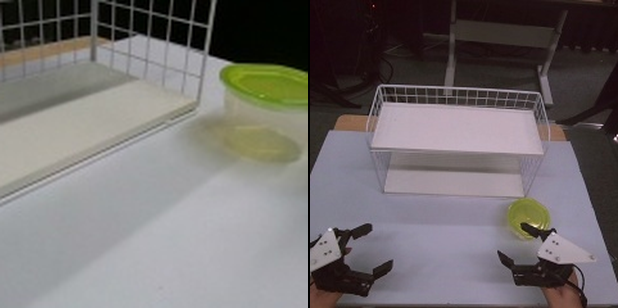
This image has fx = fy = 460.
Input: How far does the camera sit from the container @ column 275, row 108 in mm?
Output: Approx. 382mm.
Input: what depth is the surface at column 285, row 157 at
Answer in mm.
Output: Approx. 419mm.
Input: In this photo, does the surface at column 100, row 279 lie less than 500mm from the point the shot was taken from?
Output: Yes.
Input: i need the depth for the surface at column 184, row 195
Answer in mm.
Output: Approx. 350mm.
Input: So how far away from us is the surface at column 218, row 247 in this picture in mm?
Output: Approx. 297mm.
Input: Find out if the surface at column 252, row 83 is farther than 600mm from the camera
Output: No.
